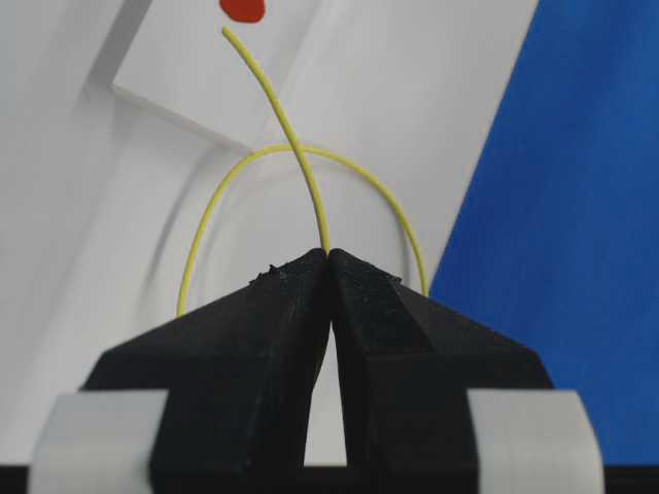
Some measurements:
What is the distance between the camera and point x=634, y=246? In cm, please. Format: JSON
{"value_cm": 29.7}
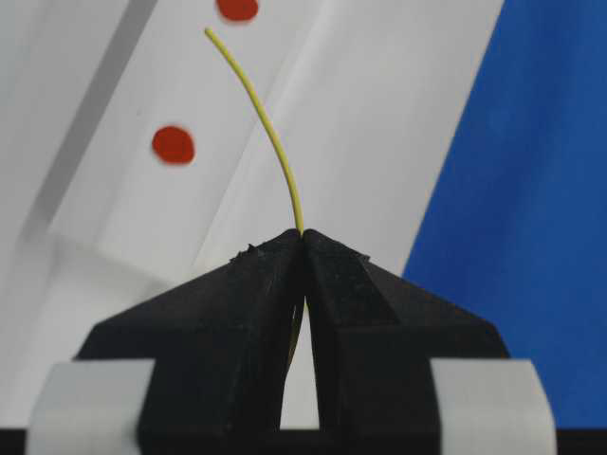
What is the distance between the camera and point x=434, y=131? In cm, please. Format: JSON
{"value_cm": 27.3}
